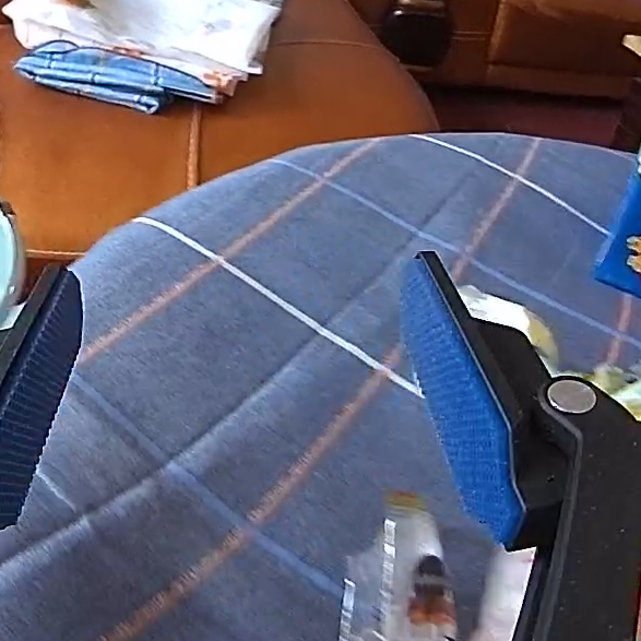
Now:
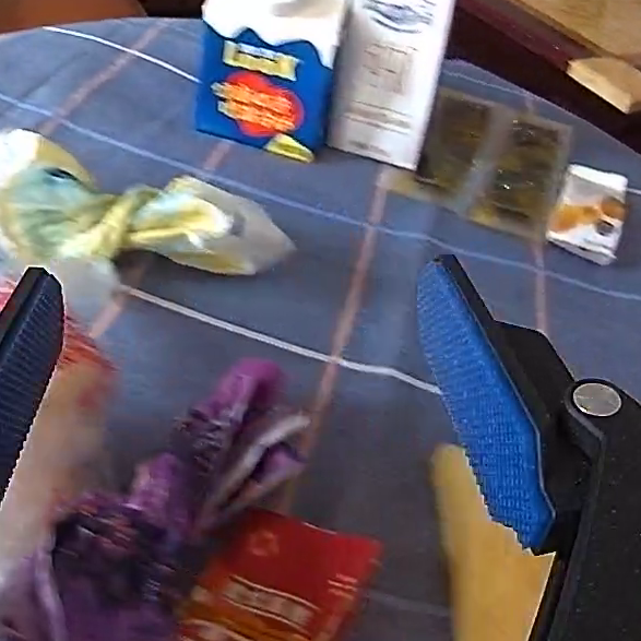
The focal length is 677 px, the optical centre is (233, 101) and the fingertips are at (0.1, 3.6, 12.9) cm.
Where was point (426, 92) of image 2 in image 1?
out of view
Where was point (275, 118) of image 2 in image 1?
out of view
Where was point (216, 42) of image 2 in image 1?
out of view
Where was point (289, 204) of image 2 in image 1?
out of view
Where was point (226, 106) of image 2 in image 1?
[636, 260]
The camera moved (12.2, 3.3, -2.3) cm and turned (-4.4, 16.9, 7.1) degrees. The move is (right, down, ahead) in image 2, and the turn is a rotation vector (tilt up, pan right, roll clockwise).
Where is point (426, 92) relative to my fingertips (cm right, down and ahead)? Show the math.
Same point in image 1: out of view, so can't triangulate
Depth by eye ≈ 34.8 cm
Right of the camera ≈ 10.2 cm
Down from the camera ≈ -0.5 cm
Offset = (right, down, depth) - fingertips = (10.2, -0.5, 34.8) - (0.1, 3.6, 12.9) = (10.1, -4.1, 21.9) cm
Between the fingers? no
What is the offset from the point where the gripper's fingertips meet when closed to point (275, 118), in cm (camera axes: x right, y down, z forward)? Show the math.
Same point in image 1: out of view, so can't triangulate
Depth by eye ≈ 36.5 cm
Right of the camera = (x - centre x) · depth / focal length = (275 - 233) · 36.5 / 677 = 2.3 cm
Down from the camera = (y - centre y) · depth / focal length = (118 - 101) · 36.5 / 677 = 0.9 cm
Offset = (right, down, depth) - fingertips = (2.3, 0.9, 36.5) - (0.1, 3.6, 12.9) = (2.2, -2.7, 23.6) cm
Between the fingers? no
